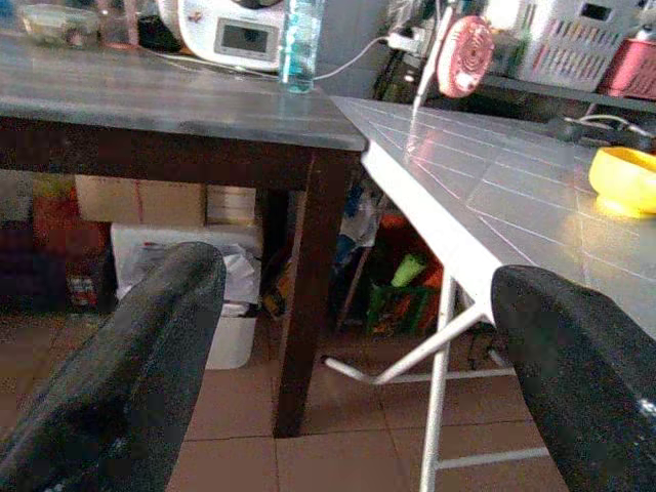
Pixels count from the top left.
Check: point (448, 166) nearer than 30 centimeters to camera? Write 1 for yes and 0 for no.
0
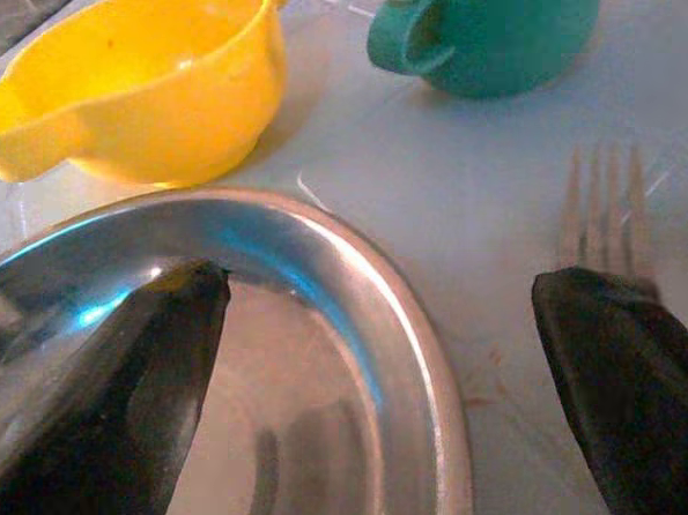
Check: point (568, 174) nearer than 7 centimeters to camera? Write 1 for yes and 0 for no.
0
